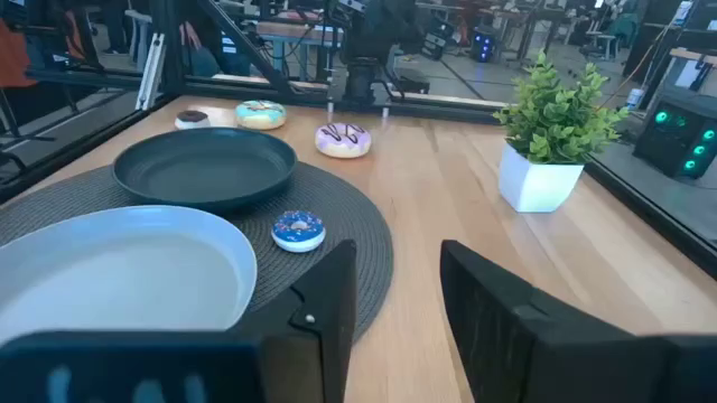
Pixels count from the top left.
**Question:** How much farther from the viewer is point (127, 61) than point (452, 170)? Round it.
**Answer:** 19 centimetres

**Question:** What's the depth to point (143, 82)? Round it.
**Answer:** 62 centimetres

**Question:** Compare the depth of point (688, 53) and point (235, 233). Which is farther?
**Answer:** point (688, 53)

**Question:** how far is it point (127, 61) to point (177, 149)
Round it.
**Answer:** 41 centimetres

